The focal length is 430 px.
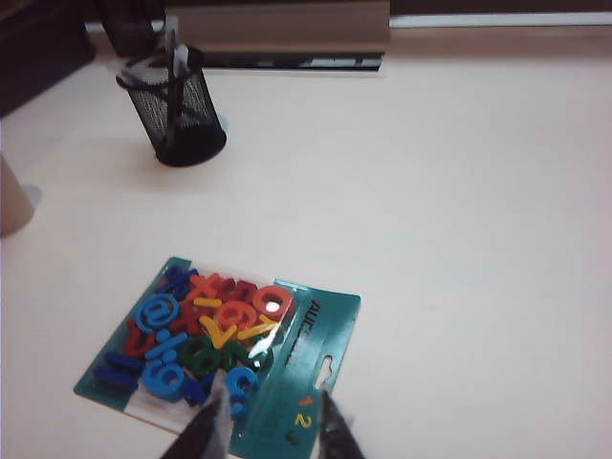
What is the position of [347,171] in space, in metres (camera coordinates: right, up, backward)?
(0.037, 0.058, -0.444)

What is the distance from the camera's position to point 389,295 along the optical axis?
0.330 m

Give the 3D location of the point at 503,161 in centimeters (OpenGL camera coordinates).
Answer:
(18.6, 6.5, -42.3)

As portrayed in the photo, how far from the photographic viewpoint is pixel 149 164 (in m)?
0.499

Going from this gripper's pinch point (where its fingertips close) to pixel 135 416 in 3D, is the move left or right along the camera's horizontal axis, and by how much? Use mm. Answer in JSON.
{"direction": "left", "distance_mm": 108}

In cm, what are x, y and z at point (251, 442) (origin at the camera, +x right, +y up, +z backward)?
(-3.7, -13.1, -26.8)

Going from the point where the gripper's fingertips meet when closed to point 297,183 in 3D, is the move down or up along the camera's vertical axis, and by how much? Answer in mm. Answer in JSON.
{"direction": "up", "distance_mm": 83}

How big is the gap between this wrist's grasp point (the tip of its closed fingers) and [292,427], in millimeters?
195

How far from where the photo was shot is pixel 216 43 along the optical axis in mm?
724

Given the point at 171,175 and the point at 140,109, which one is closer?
the point at 140,109

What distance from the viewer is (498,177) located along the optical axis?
0.407 m

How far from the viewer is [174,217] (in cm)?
42.9

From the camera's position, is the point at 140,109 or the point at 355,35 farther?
the point at 355,35

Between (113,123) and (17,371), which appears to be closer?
(17,371)

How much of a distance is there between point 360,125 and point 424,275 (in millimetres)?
225

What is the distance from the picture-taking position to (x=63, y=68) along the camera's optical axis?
0.699m

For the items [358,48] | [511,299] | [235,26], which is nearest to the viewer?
[511,299]

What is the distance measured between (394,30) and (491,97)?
0.238 metres

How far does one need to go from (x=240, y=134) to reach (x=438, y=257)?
287 millimetres

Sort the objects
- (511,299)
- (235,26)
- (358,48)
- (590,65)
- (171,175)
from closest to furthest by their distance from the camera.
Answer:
(511,299) < (171,175) < (590,65) < (358,48) < (235,26)

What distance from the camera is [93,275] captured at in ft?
1.275

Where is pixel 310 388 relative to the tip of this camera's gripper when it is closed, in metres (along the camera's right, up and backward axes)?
(0.008, -0.068, -0.191)

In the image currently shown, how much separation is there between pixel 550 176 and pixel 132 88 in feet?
1.317

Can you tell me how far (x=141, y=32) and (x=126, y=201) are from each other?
15.78 inches

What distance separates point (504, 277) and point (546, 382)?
0.082m

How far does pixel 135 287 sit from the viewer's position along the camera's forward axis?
0.371 m

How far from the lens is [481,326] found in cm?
30.3
